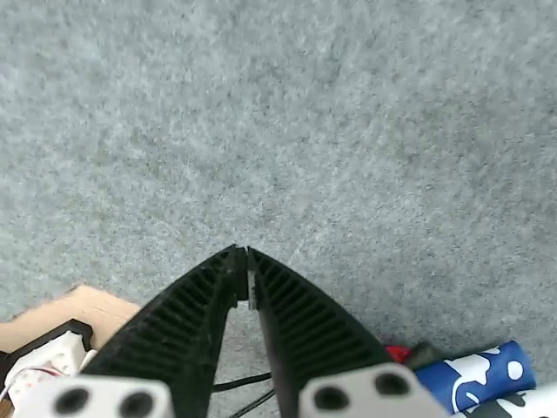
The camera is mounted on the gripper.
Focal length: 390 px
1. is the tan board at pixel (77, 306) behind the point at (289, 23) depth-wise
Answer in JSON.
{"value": true}
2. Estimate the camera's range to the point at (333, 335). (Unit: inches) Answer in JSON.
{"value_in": 3.6}
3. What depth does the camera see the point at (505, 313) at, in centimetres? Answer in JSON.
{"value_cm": 25.8}
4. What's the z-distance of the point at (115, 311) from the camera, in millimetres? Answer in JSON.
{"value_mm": 258}
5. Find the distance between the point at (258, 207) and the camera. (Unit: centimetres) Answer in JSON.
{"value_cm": 23.3}
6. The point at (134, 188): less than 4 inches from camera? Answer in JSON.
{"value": false}
